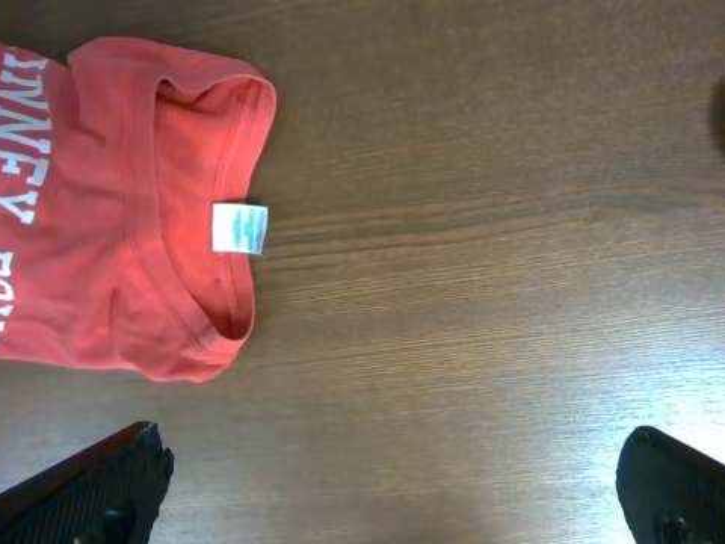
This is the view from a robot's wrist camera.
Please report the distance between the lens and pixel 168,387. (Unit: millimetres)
That's 381mm.
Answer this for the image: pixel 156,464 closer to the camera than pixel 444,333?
yes
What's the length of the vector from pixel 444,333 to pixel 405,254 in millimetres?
Close to 62mm.
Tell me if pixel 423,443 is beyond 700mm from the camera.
no
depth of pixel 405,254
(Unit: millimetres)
345mm.
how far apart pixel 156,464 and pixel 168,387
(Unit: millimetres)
About 308mm, straight-line.
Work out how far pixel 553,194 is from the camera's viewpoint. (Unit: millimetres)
I'd say 326mm.
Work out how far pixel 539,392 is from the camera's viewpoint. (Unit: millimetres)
About 338mm from the camera.
